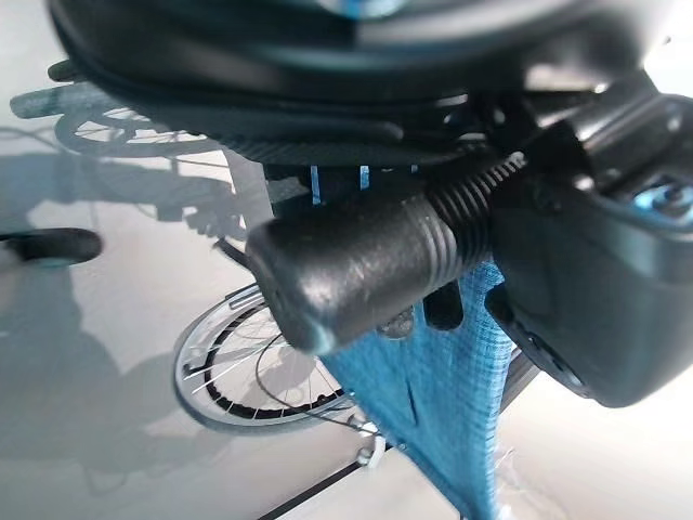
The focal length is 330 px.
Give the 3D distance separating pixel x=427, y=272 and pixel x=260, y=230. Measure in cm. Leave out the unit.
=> 3.7
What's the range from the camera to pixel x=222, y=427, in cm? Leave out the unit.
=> 55.4
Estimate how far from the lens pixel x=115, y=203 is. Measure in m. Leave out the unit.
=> 0.616
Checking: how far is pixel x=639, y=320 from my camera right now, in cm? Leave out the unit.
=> 5.9
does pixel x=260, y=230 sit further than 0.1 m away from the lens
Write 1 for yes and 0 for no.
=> 0
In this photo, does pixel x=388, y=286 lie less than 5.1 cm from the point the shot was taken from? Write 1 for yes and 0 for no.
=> 0
